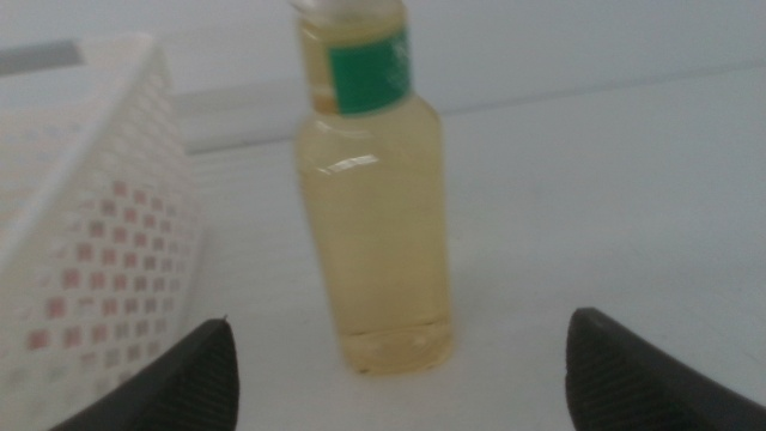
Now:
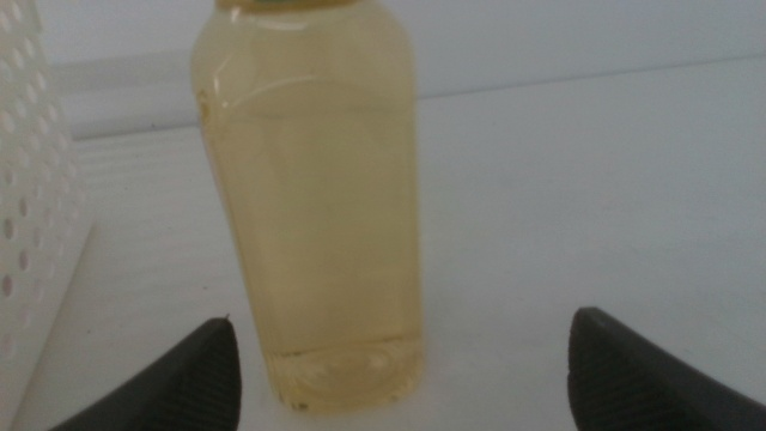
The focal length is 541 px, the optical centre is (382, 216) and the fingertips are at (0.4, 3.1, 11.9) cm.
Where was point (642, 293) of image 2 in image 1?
[635, 292]
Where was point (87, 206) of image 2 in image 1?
[200, 214]
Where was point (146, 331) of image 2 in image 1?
[251, 314]
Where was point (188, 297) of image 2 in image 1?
[280, 289]
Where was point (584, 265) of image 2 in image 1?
[592, 266]
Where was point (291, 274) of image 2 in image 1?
[356, 274]
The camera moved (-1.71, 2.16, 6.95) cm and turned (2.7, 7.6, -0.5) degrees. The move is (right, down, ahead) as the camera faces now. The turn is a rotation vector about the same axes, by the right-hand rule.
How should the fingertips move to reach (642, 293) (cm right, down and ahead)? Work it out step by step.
Match in image 1: (635, 292)
Lens distortion: small
Corrected for the turn = (635, 292) rotated by (-2.7, -7.6, 0.5) degrees = (553, 316)
Disparity in x = 553 - 642 = -89 px
Pixels from centre = 553 - 382 = 171 px
Depth = (focal length * move right - pixels from centre * move ahead) / disparity = (541 * (-1.71) - 171 * 6.95) / (-89) = (-925.11 - 1188.45) / (-89) = -2113.56 / (-89) = 23.7 cm
Right of the camera = (x - centre x) * depth / focal length = (642 - 382) * 23.7 / 541 = 11.4 cm
Down from the camera = (y - centre y) * depth / focal length = (293 - 216) * 23.7 / 541 = 3.4 cm
Offset = (right, down, depth) - fingertips = (11.4, 3.4, 23.7) - (0.4, 3.1, 11.9) = (11.0, 0.3, 11.8) cm
Would closing now pinch that exact spot? no
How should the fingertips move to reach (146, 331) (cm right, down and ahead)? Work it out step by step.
Match in image 1: (251, 314)
Lens distortion: small
Corrected for the turn = (251, 314) rotated by (-2.7, -7.6, 0.5) degrees = (169, 344)
Disparity in x = 169 - 146 = 23 px
Pixels from centre = 169 - 382 = -213 px
Depth = (focal length * move right - pixels from centre * move ahead) / disparity = (541 * (-1.71) - (-213) * 6.95) / 23 = (-925.11 - (-1480.35)) / 23 = 555.24 / 23 = 24.1 cm
Right of the camera = (x - centre x) * depth / focal length = (146 - 382) * 24.1 / 541 = -10.5 cm
Down from the camera = (y - centre y) * depth / focal length = (331 - 216) * 24.1 / 541 = 5.1 cm
Offset = (right, down, depth) - fingertips = (-10.5, 5.1, 24.1) - (0.4, 3.1, 11.9) = (-10.9, 2.0, 12.2) cm
Would closing now pinch that exact spot? no
